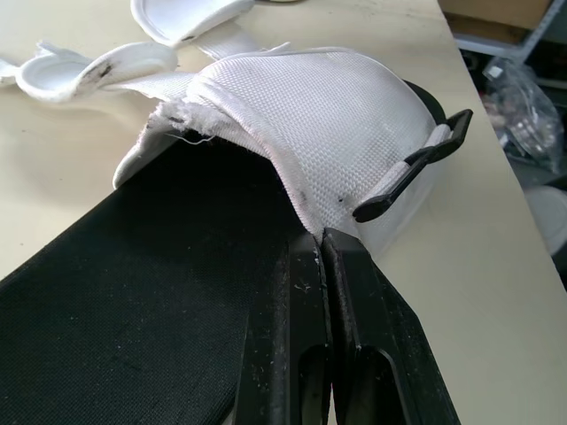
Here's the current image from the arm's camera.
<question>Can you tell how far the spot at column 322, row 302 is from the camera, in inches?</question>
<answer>2.5 inches</answer>
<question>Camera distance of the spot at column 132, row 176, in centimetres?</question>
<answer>14.3 centimetres</answer>
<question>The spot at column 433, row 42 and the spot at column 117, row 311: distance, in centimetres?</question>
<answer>32.0 centimetres</answer>
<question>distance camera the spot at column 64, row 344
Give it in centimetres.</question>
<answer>10.5 centimetres</answer>
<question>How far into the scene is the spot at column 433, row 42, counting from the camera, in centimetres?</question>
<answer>30.0 centimetres</answer>
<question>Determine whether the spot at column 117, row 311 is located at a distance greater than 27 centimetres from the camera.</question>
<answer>Nope</answer>
